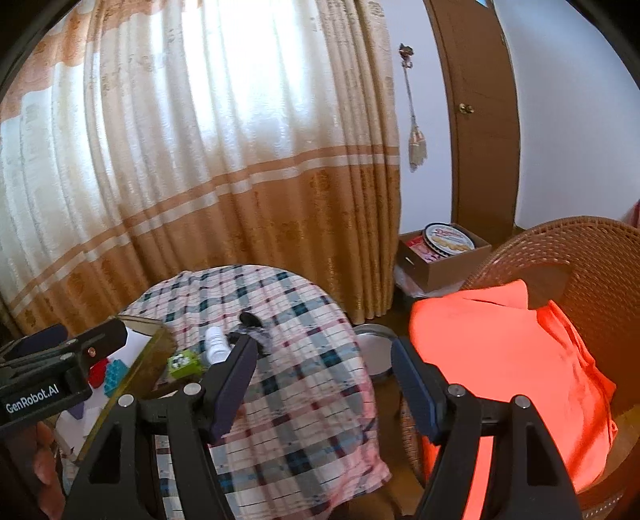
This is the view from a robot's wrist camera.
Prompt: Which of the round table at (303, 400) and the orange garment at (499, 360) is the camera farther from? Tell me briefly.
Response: The orange garment sits farther back.

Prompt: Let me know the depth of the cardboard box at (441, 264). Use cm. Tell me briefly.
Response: Around 84.9 centimeters.

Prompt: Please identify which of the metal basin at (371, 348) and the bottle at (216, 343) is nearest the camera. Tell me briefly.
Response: The bottle, it seems.

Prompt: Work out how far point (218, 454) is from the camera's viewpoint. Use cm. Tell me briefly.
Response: 19.6 centimeters, roughly.

